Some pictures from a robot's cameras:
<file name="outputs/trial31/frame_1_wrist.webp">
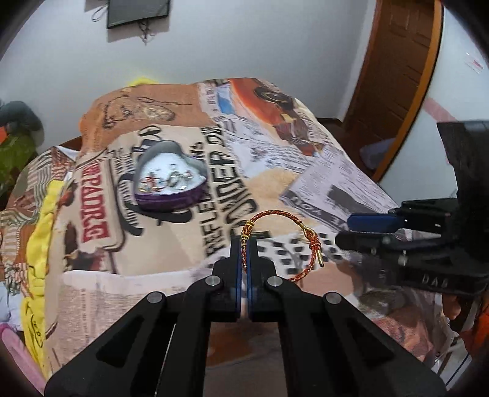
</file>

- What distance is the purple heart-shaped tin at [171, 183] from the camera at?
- Approximately 22.5 centimeters.
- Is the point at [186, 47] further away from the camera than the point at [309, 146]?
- Yes.
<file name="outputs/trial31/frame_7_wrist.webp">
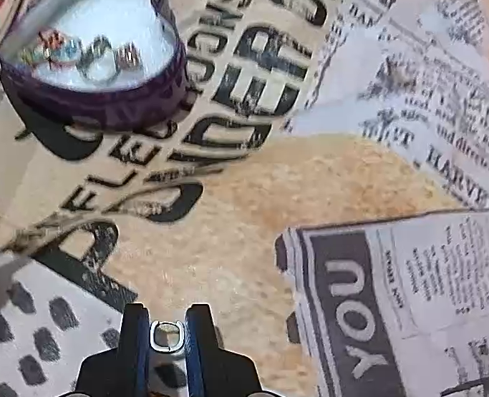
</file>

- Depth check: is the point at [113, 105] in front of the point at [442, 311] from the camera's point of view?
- No.
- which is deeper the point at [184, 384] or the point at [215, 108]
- The point at [215, 108].
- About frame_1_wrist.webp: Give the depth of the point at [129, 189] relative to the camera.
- Approximately 23.0 centimeters.
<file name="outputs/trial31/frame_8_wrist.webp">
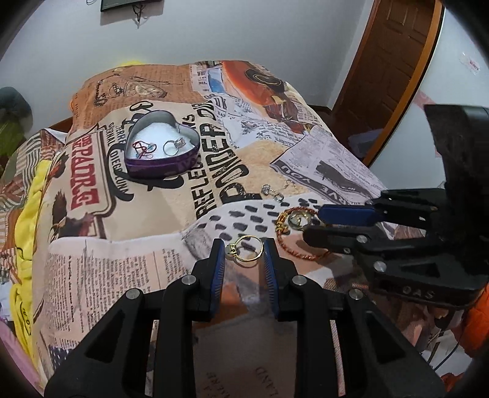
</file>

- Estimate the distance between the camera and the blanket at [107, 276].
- Approximately 11.6 centimeters.
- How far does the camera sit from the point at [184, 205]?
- Approximately 19.8 centimeters.
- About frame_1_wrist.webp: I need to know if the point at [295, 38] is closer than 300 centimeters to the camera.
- Yes.
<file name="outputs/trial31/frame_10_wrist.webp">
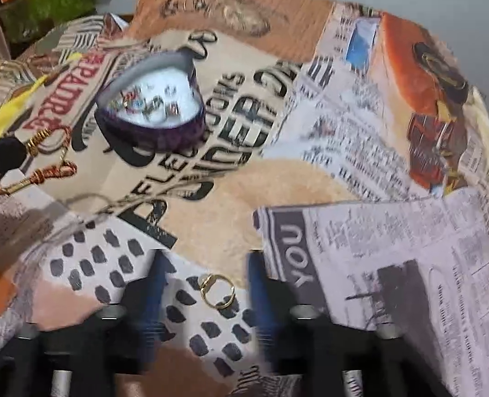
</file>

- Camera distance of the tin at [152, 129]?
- Approximately 21.9 centimeters.
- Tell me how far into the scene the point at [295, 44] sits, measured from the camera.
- Approximately 43.2 centimeters.
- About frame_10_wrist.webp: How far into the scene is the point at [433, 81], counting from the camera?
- Approximately 42.1 centimeters.
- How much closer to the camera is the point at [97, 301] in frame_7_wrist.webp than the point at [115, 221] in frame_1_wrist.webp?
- 5.5 centimeters.
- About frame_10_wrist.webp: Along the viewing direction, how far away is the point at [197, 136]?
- Approximately 23.9 centimeters.
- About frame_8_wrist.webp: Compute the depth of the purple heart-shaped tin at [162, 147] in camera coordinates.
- Approximately 21.9 centimeters.
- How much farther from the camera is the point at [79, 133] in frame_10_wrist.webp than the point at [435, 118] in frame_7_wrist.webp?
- 3.7 centimeters.
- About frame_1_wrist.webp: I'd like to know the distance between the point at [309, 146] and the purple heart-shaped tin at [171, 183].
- Approximately 31.1 centimeters.
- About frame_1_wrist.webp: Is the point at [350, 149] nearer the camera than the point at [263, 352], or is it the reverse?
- The point at [263, 352].
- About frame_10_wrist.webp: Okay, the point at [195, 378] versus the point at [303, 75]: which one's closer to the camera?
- The point at [195, 378].
